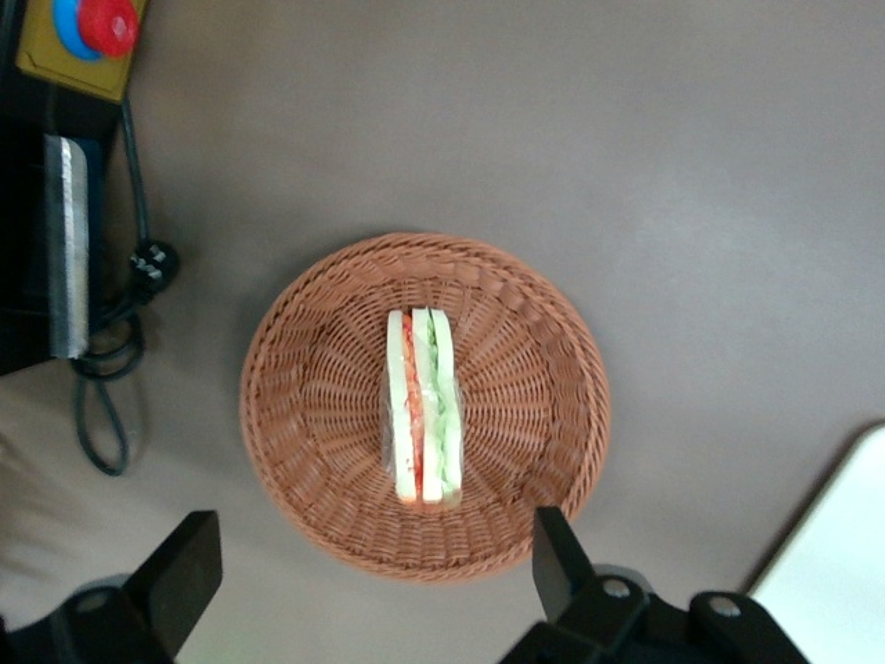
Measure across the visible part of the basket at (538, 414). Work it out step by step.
Actual size ≈ 28.8 cm
Edge pixels: (291, 519), (558, 292)
Size in the image = √((558 - 291)² + (519 - 292)²) = 350 px
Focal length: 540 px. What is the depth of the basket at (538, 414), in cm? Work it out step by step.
Depth = focal length × actual size / size in the image = 540 × 28.8 / 350 = 44.4 cm
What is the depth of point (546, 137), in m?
0.422
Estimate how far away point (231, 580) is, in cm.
53.6
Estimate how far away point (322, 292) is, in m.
0.418
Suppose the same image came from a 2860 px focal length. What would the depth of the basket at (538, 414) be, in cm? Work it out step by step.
Depth = focal length × actual size / size in the image = 2860 × 28.8 / 350 = 235.3 cm
